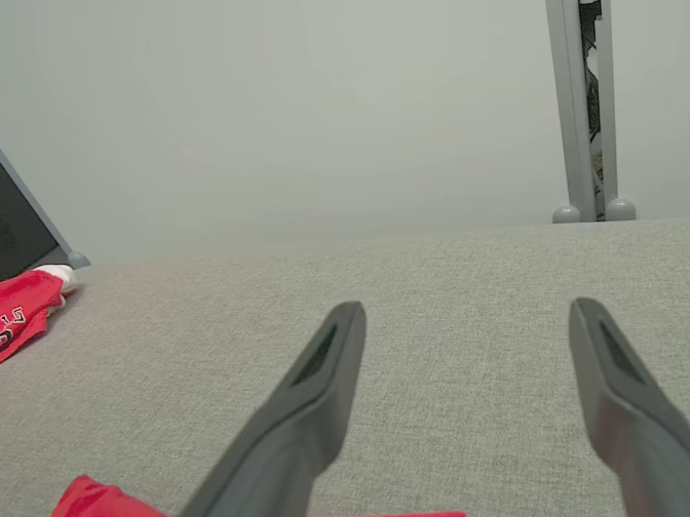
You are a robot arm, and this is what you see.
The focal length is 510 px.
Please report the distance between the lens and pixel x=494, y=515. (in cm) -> About 19.3 cm from the camera.
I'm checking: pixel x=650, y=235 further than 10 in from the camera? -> yep
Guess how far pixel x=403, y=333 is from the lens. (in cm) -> I'd estimate 31.5 cm.
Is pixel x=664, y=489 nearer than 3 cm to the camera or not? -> nope
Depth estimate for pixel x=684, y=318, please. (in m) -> Around 0.243 m.
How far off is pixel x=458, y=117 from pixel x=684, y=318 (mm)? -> It comes to 460 mm.
